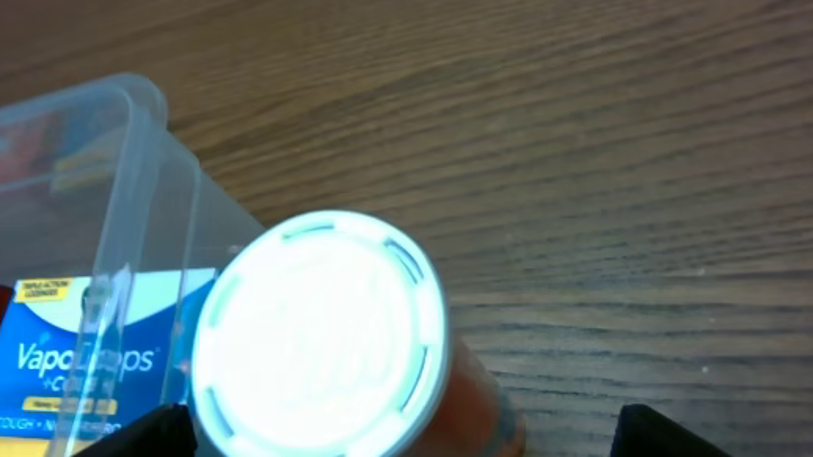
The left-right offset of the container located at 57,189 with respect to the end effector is 5.7 inches to the left.
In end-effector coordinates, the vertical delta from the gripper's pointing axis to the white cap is 1.3 inches up.
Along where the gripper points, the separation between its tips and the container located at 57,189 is 5.3 inches.
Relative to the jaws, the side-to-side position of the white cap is 0.3 inches to the left.
